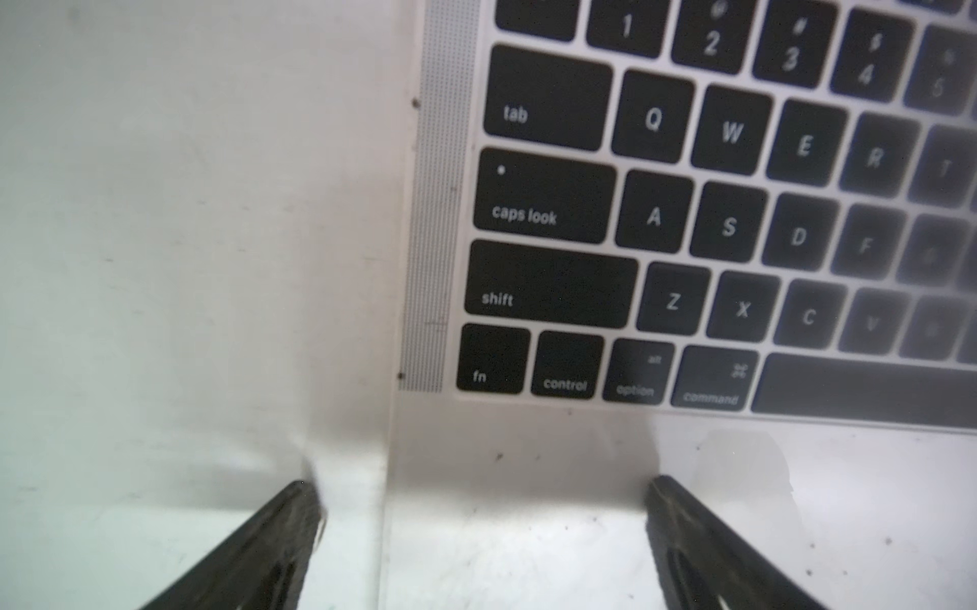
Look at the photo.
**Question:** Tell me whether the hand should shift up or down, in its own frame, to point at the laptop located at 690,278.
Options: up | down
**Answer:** up

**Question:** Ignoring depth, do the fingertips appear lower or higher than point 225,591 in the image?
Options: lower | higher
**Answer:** higher

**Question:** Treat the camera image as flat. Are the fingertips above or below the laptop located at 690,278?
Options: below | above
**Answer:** below

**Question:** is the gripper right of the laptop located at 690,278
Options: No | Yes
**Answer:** No

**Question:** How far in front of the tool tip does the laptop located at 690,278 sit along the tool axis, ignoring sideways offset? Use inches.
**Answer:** 0.6 in

